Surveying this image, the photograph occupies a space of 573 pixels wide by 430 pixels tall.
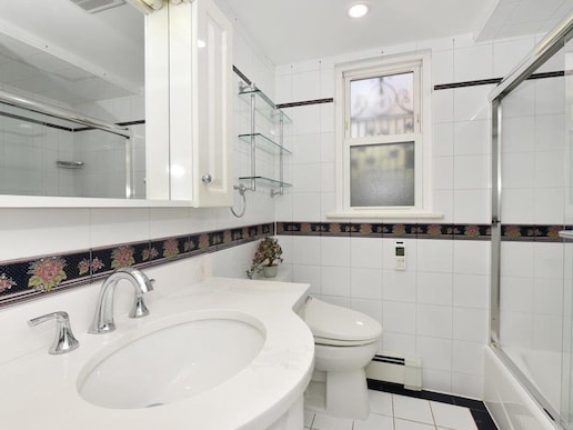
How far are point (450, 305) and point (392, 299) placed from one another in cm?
33

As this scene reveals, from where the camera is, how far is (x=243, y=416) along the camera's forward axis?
1.39 ft

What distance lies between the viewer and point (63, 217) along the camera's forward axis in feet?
2.43

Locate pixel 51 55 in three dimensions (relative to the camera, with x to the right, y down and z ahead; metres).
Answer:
(-0.57, -0.39, 0.71)

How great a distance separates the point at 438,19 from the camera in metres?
1.59

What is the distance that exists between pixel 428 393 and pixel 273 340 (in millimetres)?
1598

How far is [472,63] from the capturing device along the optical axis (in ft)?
5.64

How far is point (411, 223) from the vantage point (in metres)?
1.83

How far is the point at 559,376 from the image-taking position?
1344 mm

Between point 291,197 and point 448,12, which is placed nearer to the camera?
point 448,12

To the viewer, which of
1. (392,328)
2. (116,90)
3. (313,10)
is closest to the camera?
(116,90)

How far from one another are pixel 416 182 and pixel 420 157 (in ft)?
0.54

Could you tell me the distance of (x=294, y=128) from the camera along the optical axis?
2.06 metres

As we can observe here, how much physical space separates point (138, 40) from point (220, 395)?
41.7 inches

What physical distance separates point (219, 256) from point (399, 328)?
124cm

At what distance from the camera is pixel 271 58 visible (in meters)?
1.99

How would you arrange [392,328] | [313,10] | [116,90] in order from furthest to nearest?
1. [392,328]
2. [313,10]
3. [116,90]

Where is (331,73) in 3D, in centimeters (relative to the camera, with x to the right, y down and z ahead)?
(31, -97, 198)

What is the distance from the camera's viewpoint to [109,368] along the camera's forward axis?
26.2 inches

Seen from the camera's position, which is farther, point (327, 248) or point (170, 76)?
point (327, 248)

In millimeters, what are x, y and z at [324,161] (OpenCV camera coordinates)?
(267, -370, 1998)

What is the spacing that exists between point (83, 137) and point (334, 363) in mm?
1394
